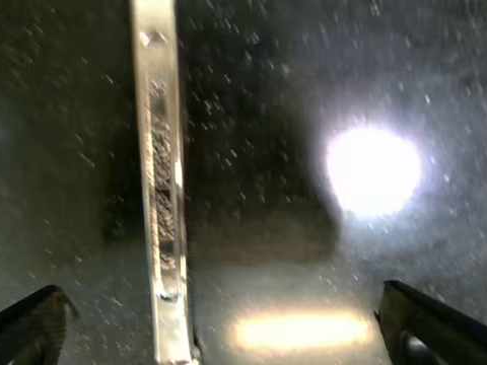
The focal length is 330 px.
With respect to the gripper tips, the lateral displacement of the wrench is 2.1cm left.
For pointing at the wrench, the required shift in the wrist image is up.
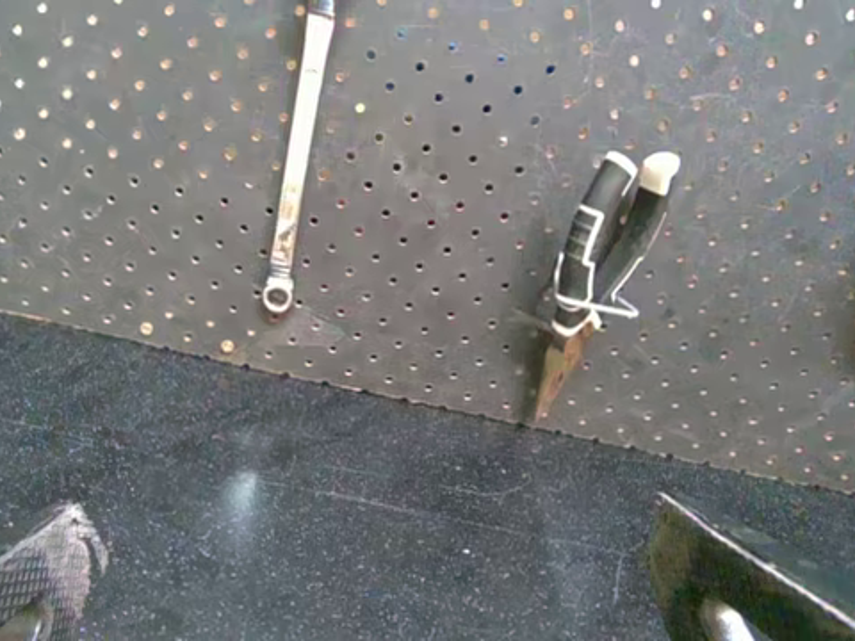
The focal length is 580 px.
With respect to the gripper tips, the lateral displacement of the wrench at pixel x=298, y=161 is 4.5cm left.
For pointing at the wrench at pixel x=298, y=161, the required shift in the wrist image is up.
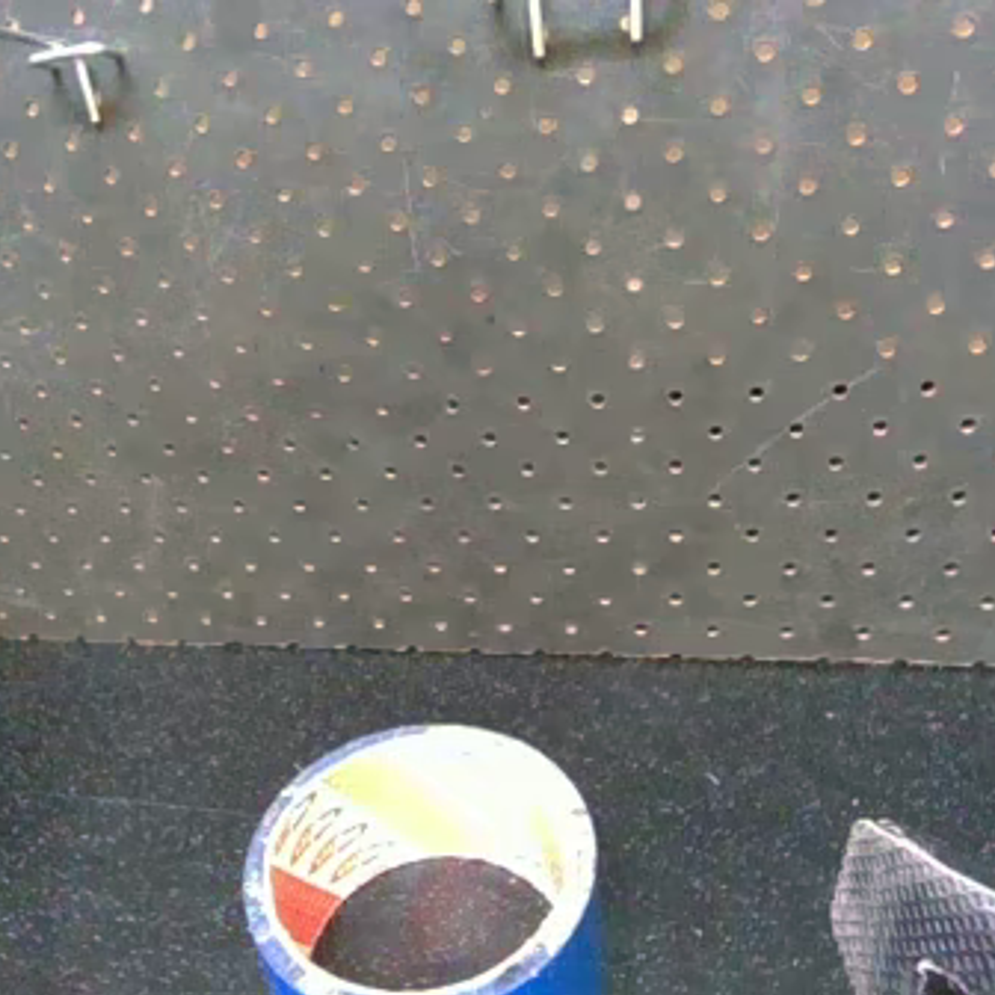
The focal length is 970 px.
With respect to the gripper tips, the lateral displacement of the tape roll at pixel x=427, y=892 is 0.7cm right.
For pointing at the tape roll at pixel x=427, y=892, the required shift in the wrist image is down.
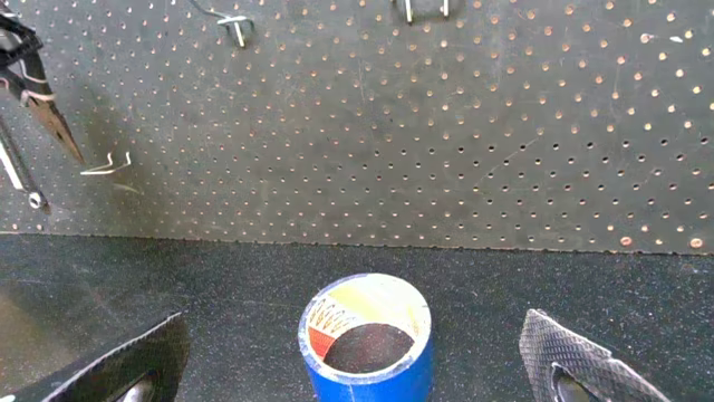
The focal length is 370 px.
With respect to the gripper tips, the lateral displacement of the tape roll at pixel x=366, y=336 is 0.6cm right.
For pointing at the tape roll at pixel x=366, y=336, the required shift in the wrist image is down.
